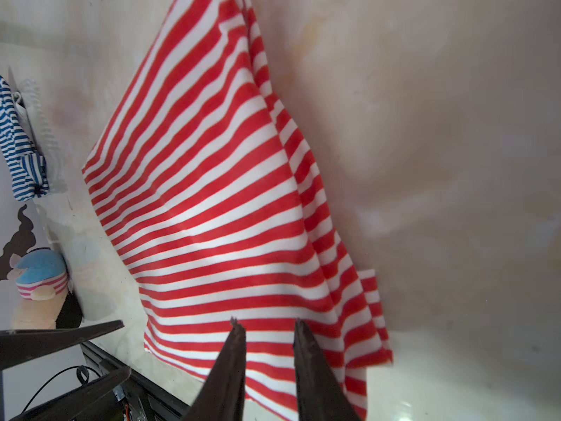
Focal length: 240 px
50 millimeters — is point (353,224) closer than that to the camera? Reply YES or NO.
NO
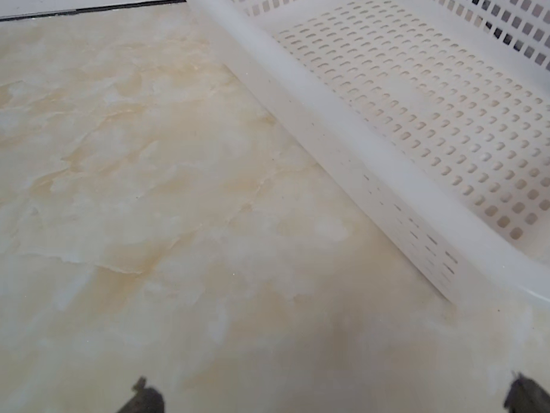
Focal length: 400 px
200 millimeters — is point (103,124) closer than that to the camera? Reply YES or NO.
NO
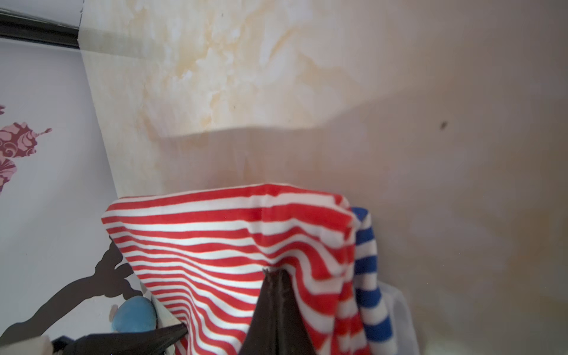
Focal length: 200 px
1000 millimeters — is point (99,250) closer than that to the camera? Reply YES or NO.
YES
